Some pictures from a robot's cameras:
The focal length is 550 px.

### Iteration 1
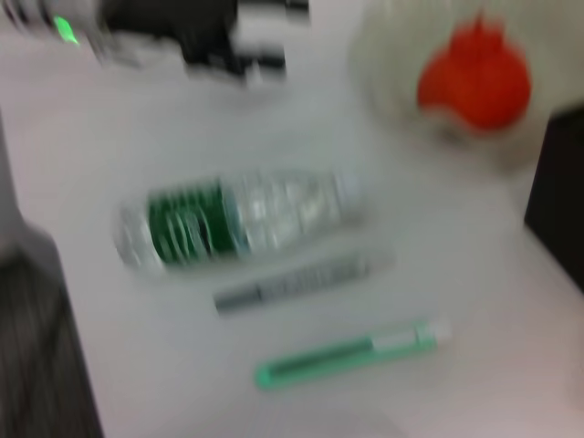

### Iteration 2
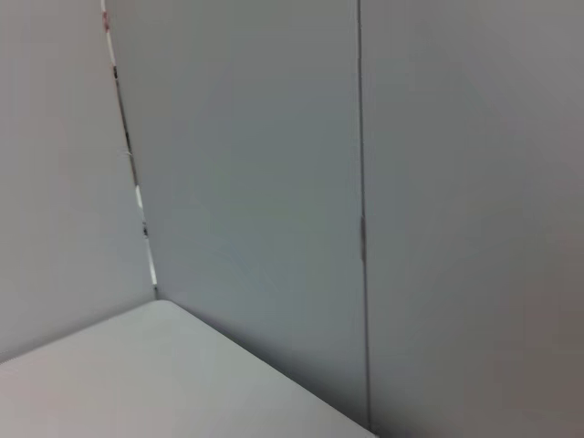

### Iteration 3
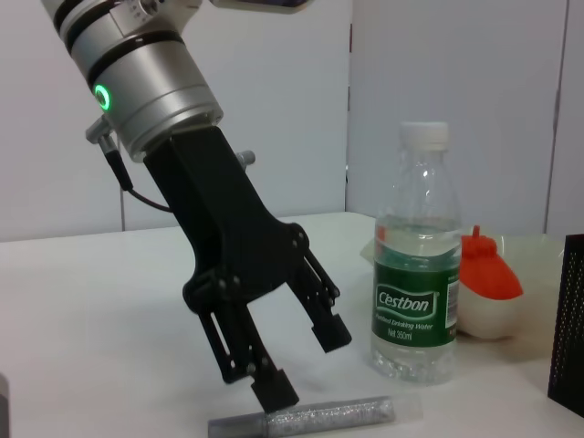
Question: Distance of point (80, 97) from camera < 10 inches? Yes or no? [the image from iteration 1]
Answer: no

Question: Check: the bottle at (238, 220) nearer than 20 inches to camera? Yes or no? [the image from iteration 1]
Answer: yes

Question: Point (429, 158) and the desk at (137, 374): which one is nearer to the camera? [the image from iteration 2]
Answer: Closer: point (429, 158)

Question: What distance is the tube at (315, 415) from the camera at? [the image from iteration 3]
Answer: Approximately 12.6 inches.

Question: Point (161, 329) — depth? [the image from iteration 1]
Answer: 15.4 inches or so.

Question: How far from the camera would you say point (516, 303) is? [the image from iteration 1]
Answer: Somewhere near 13.9 inches.

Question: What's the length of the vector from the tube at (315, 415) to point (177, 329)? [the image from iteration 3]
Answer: Estimated: 7.4 inches.

